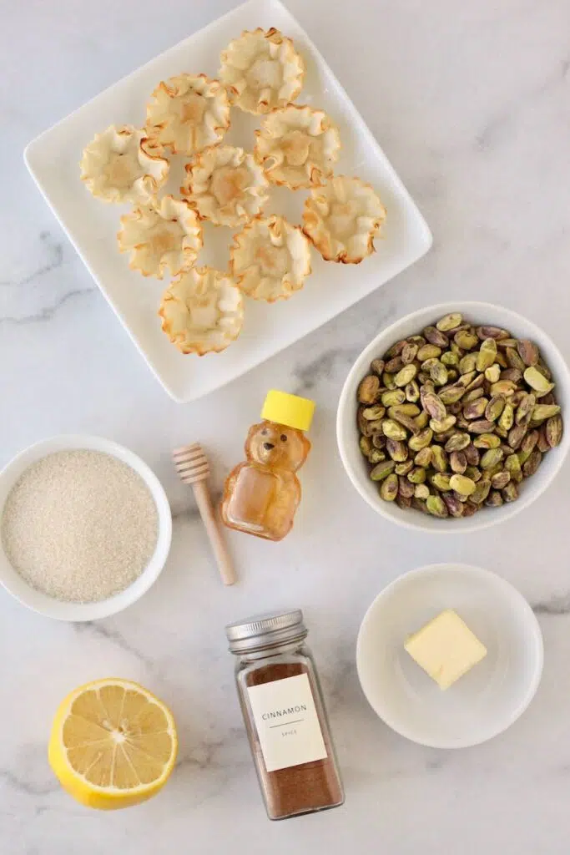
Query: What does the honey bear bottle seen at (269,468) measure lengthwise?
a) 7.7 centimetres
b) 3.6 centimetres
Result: a
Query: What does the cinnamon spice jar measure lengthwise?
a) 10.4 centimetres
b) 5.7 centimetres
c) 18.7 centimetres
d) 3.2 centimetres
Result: a
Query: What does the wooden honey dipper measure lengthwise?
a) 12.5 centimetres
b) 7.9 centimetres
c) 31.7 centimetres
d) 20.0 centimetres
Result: b
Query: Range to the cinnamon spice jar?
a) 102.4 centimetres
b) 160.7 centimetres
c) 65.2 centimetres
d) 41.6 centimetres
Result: c
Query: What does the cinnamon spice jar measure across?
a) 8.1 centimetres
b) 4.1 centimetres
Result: b
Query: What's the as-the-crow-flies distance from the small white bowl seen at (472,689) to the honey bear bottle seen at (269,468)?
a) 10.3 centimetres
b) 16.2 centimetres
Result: b
